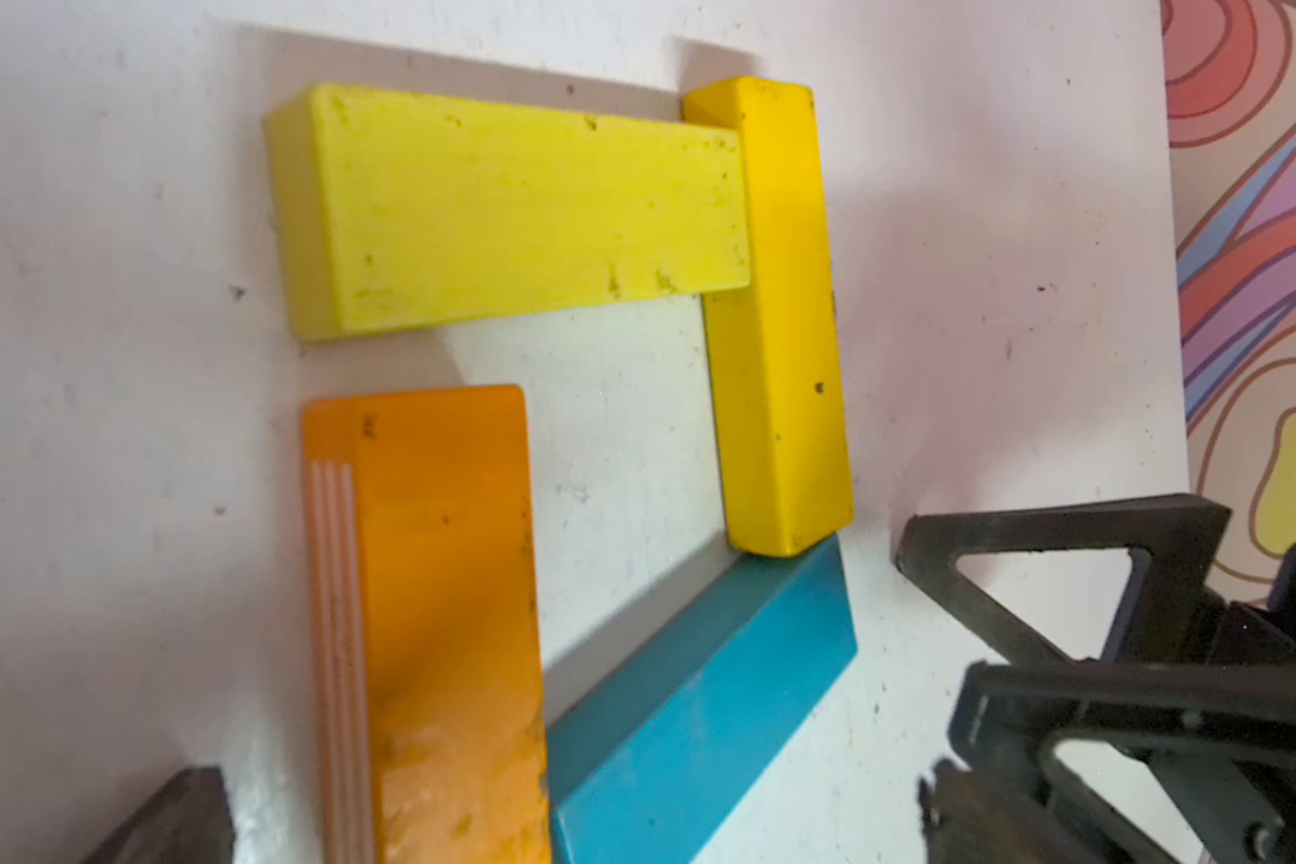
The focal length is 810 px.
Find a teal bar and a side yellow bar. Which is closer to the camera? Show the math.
Teal bar: at (697, 739), depth ~ 14.1 cm
Side yellow bar: at (771, 325), depth ~ 16.1 cm
Depths: 14.1 < 16.1
Closer to the camera: teal bar
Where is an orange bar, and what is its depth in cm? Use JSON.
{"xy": [448, 712], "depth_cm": 10.7}
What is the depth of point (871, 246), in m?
0.22
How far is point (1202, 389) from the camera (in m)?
0.55
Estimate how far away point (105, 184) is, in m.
0.09
